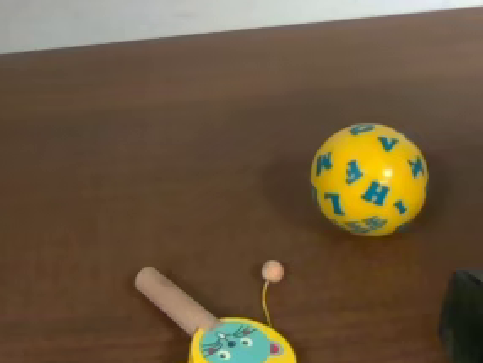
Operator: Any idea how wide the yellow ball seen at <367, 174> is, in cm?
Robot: Looks like 6.7 centimetres.
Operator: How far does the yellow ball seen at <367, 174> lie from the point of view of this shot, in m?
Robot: The yellow ball seen at <367, 174> sits about 0.314 metres away.
